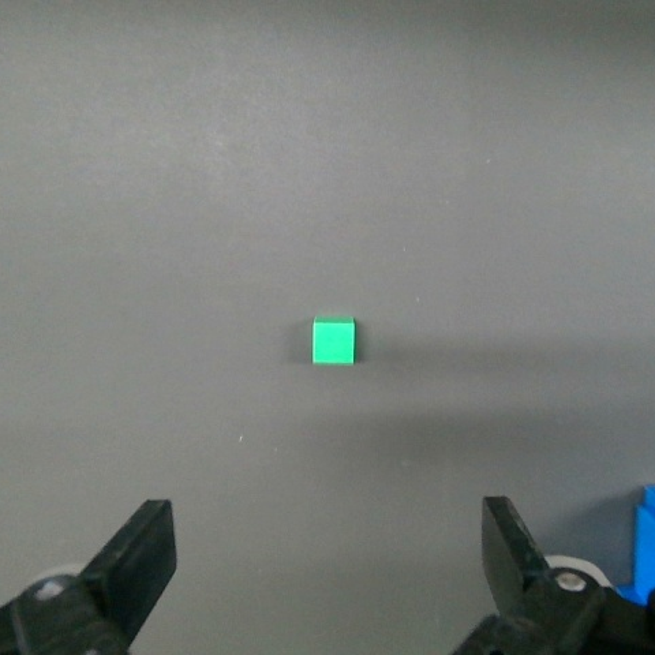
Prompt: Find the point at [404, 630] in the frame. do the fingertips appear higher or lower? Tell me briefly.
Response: In the frame, the fingertips appear higher than the point at [404, 630].

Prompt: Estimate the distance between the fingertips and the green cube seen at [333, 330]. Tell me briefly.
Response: 11.9 inches in a straight line.

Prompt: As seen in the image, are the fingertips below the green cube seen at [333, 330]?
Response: Yes.

